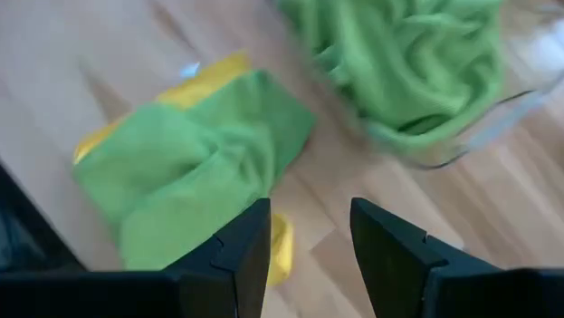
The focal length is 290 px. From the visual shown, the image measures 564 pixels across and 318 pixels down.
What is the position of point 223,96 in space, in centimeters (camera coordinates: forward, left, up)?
(29.3, 5.8, 6.2)

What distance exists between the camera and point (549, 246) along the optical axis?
30.4 cm

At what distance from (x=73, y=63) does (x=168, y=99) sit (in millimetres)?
110

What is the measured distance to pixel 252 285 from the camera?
0.072 meters

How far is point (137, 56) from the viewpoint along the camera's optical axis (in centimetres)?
30.9

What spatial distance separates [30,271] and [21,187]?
89 mm

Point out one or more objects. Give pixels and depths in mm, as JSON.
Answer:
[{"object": "green towel", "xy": [186, 164], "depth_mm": 267}]

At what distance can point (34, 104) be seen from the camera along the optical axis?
30.4 cm

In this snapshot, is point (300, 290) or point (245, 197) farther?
point (300, 290)

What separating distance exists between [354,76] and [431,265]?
0.201m

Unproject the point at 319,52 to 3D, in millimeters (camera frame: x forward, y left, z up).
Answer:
(273, -35, 100)

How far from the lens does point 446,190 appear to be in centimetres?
30.6

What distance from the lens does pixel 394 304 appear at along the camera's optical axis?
72 millimetres

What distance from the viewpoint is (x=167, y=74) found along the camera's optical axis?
30.8cm

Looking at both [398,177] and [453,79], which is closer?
[453,79]

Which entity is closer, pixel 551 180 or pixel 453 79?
pixel 453 79

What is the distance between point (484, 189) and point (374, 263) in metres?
0.293

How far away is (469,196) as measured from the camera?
306mm
